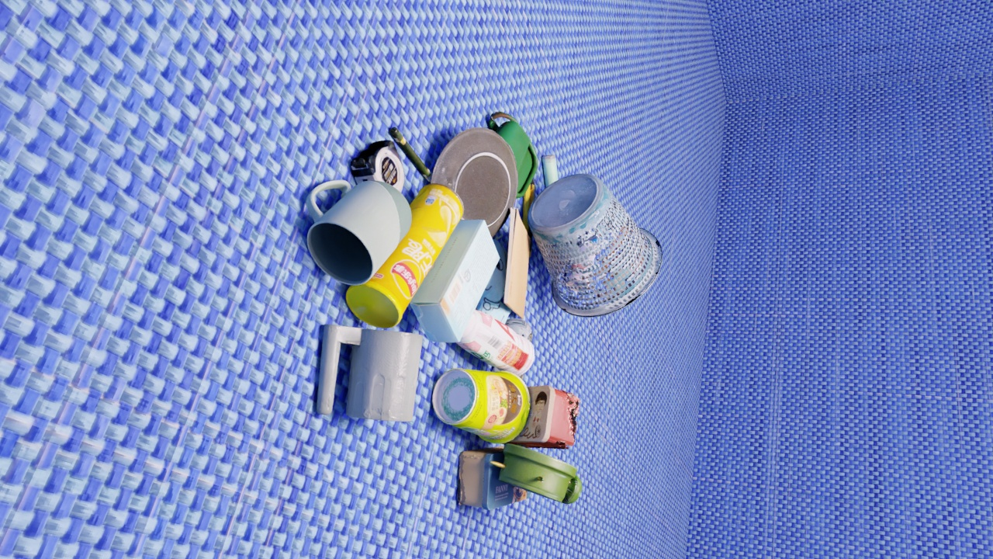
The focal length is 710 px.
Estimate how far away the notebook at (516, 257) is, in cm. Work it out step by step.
Opposite edges: (519, 213), (512, 311)
Physical span ≈ 16.3 cm
Apparent span = √((519 − 512)² + (311 − 213)²) = 98 px
Distance = focal length × physical span ÷ apparent span = 710 × 16.3 ÷ 98 = 118.1 cm
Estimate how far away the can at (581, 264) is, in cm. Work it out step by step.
Opposite edges: (587, 231), (578, 289)
Physical span ≈ 12.6 cm
Apparent span = √((587 − 578)² + (289 − 231)²) = 59 px
Distance = focal length × physical span ÷ apparent span = 710 × 12.6 ÷ 59 = 151.6 cm
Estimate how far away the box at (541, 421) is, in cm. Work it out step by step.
Opposite edges: (510, 441), (574, 441)
Physical span ≈ 10.1 cm
Apparent span = 574 − 510 = 64 px
Distance = focal length × physical span ÷ apparent span = 710 × 10.1 ÷ 64 = 112.0 cm
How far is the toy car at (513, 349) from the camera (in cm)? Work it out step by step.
Opposite edges: (529, 323), (517, 374)
Physical span ≈ 8.7 cm
Apparent span = √((529 − 517)² + (374 − 323)²) = 52 px
Distance = focal length × physical span ÷ apparent span = 710 × 8.7 ÷ 52 = 118.8 cm
